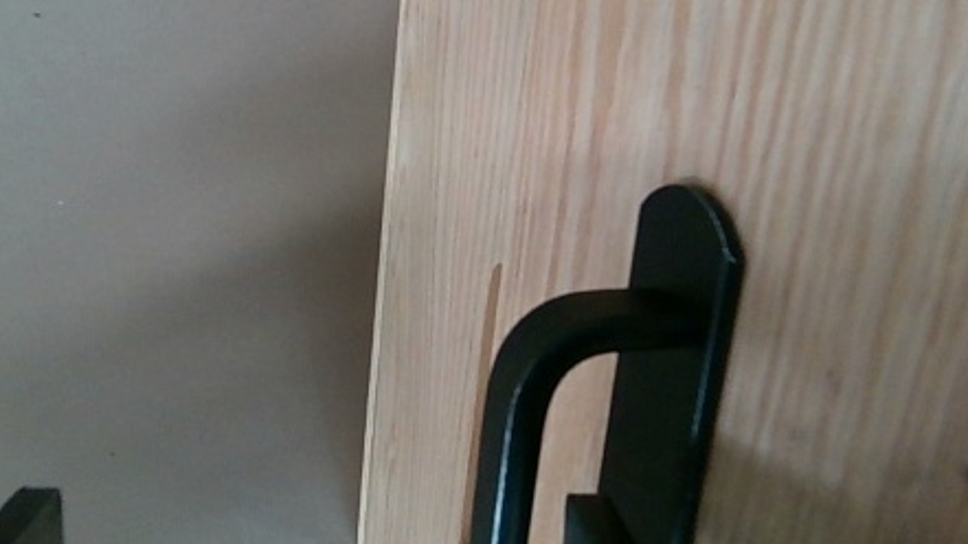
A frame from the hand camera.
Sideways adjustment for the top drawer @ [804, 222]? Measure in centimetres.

7cm right

